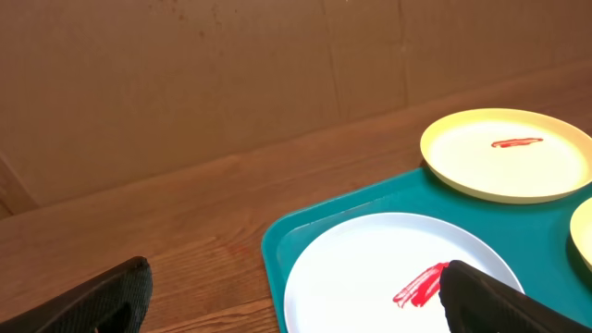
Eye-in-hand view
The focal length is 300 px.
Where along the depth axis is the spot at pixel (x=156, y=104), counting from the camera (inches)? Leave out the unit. 22.4
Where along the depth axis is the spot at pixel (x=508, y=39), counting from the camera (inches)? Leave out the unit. 24.1
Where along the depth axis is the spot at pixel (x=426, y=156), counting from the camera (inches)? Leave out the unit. 15.2
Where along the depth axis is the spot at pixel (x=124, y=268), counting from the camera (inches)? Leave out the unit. 3.2
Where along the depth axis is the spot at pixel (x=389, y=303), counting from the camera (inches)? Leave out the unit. 10.1
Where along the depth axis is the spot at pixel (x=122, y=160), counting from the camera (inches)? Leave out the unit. 23.8
